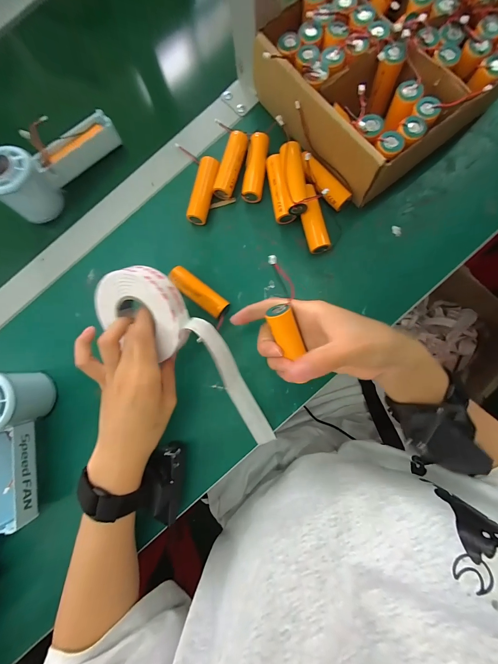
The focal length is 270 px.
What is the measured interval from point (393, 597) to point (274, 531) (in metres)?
0.091

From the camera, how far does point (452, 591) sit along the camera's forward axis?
155 millimetres

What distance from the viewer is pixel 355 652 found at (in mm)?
142

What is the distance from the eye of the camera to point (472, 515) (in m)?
0.180

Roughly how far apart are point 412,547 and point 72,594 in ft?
0.913

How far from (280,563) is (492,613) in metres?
0.118

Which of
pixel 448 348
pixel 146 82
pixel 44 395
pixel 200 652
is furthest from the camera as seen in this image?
pixel 448 348

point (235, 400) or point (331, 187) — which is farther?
point (331, 187)

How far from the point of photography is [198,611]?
224 millimetres

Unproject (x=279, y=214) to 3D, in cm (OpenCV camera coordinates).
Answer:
(3.4, -12.9, 29.6)

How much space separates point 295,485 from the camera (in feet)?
0.877

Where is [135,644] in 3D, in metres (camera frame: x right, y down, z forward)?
(-0.098, 0.270, 0.234)

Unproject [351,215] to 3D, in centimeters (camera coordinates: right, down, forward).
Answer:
(11.6, -13.1, 30.4)

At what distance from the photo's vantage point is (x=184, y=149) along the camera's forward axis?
0.327 m

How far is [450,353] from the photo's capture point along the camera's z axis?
715 millimetres

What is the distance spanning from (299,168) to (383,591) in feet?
1.137

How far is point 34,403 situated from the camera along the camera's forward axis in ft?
0.916

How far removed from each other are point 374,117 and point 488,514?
0.331 m

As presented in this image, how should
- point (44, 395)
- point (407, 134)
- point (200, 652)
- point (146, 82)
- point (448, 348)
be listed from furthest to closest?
1. point (448, 348)
2. point (146, 82)
3. point (44, 395)
4. point (407, 134)
5. point (200, 652)

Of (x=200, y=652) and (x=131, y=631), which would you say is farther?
(x=131, y=631)

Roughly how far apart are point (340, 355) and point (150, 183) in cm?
30.4

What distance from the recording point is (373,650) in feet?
0.468

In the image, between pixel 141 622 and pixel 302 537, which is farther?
pixel 141 622
